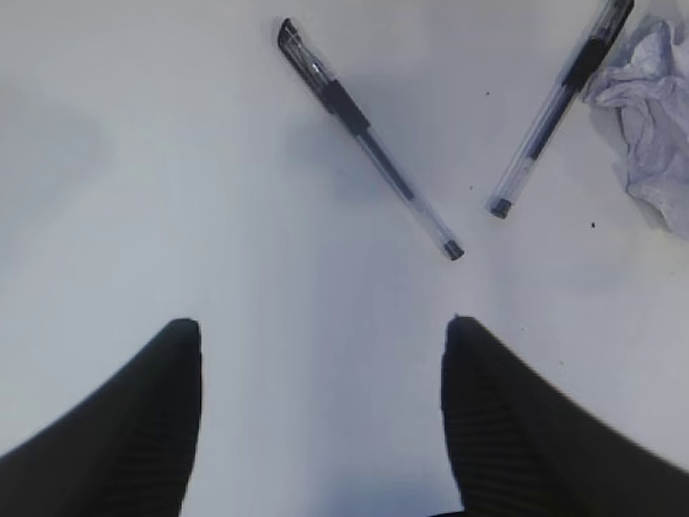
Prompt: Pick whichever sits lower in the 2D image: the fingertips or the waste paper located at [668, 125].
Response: the fingertips

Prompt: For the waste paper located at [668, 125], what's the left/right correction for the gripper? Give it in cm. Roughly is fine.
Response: 18 to the right

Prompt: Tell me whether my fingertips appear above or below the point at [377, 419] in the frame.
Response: above

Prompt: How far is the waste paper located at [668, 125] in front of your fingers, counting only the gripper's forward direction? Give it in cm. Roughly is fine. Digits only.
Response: 20

